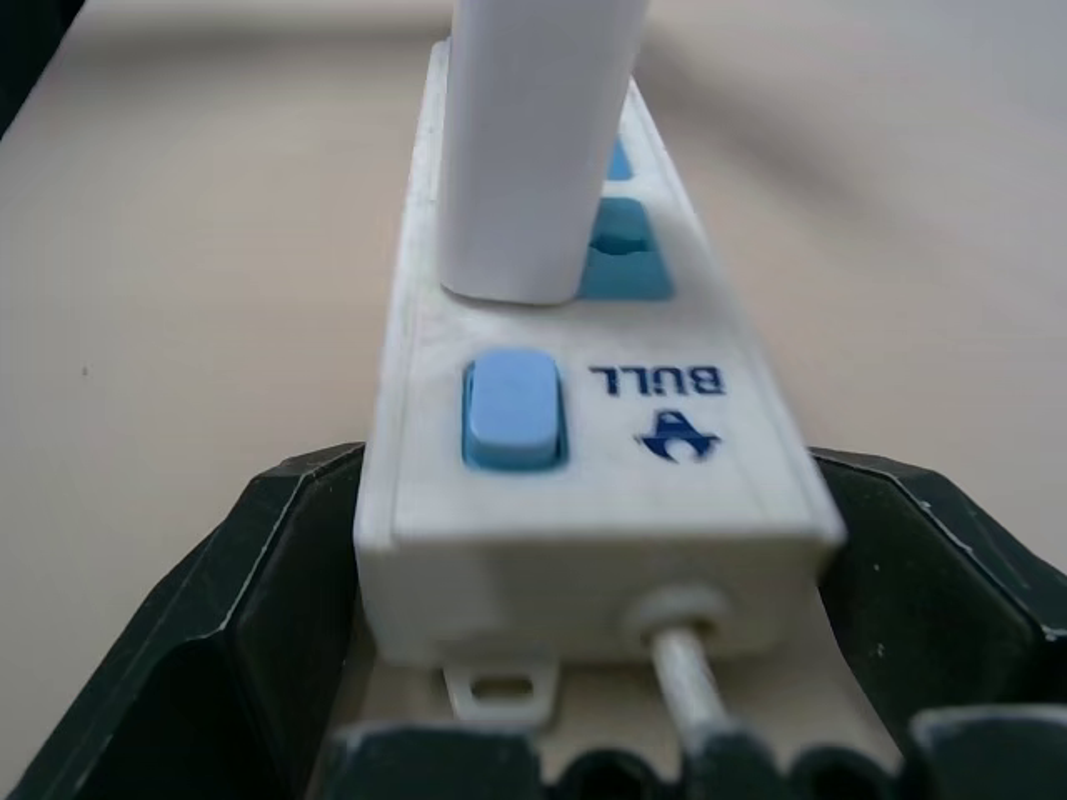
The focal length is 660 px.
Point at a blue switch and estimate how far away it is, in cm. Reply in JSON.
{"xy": [512, 409], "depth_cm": 7.8}
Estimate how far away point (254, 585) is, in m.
0.06
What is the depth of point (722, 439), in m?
0.08
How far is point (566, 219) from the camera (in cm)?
8.5
